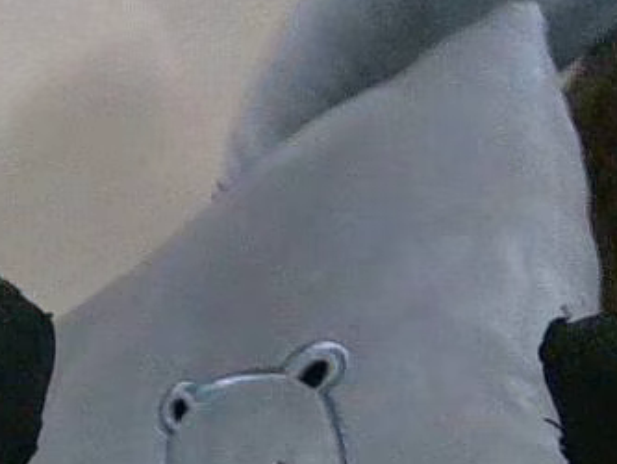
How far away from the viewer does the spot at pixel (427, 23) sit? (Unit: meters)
0.362 m.
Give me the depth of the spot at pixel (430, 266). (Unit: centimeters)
20.8 cm.
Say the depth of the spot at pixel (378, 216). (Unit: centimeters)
22.9 cm.
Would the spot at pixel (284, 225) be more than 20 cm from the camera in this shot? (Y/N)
Y.
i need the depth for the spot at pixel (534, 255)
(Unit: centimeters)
20.6 cm.
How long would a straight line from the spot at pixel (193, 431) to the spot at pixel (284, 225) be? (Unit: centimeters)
7.3 cm.
